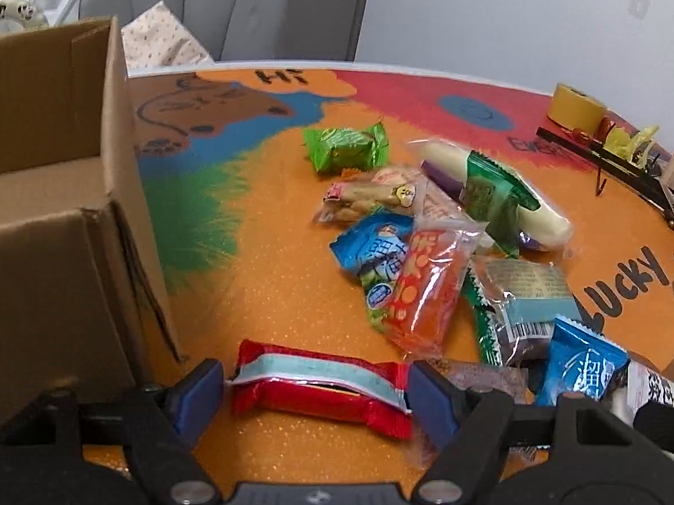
The green packet @ x=335, y=150 lies at roughly 0.266 m from the camera.
The green packet @ x=335, y=150 is roughly 0.027 m across.
Looking through the camera, the blue packet @ x=582, y=364 is about 0.155 m away.
